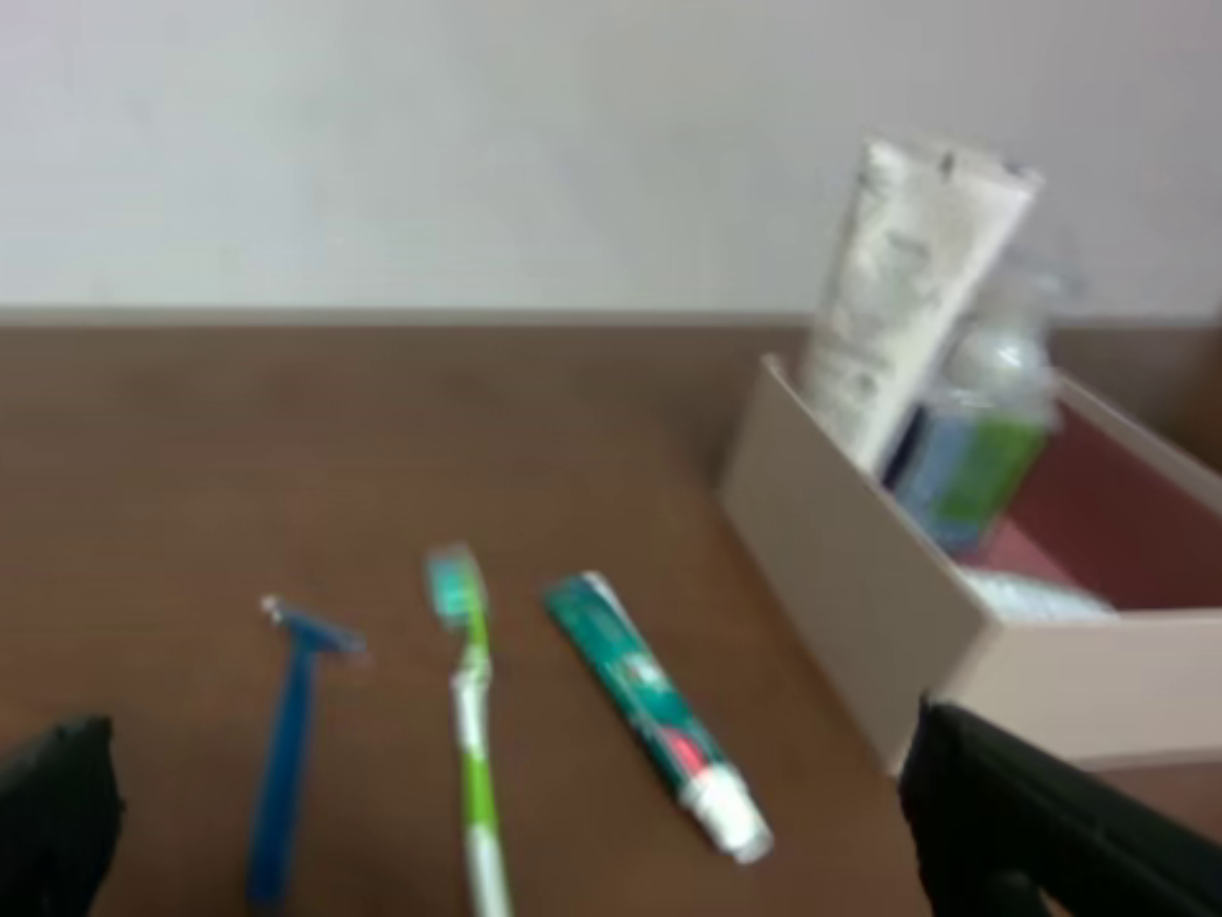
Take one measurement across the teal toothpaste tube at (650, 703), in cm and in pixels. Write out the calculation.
Physical size ~ 13.9 cm
Opposite edges: (566, 581), (757, 858)
Apparent size = sqrt((757 - 566)**2 + (858 - 581)**2) = 336 px
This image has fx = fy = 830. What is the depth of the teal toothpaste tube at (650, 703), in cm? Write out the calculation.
Distance = focal length * physical size / apparent size = 830 * 13.9 / 336 = 34.3 cm
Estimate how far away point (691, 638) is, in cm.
38.6
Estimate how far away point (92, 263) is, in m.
0.547
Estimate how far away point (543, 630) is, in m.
0.376
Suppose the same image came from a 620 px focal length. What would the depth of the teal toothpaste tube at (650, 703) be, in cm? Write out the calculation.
Distance = focal length * physical size / apparent size = 620 * 13.9 / 336 = 25.6 cm
